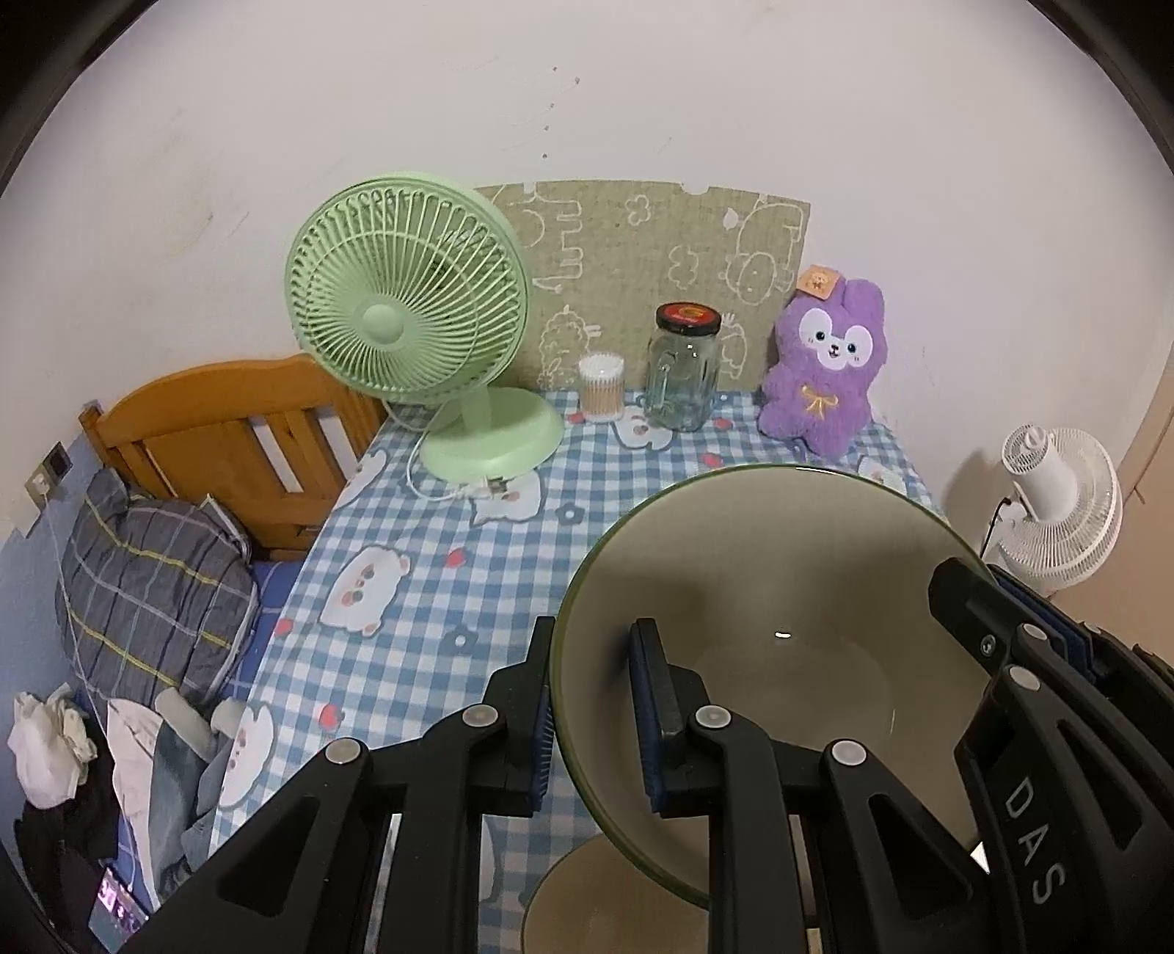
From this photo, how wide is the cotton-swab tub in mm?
around 52 mm
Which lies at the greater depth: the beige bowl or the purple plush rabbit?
the purple plush rabbit
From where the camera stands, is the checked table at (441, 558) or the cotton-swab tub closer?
the checked table
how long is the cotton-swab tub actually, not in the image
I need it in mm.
around 81 mm
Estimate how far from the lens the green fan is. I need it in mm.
around 301 mm
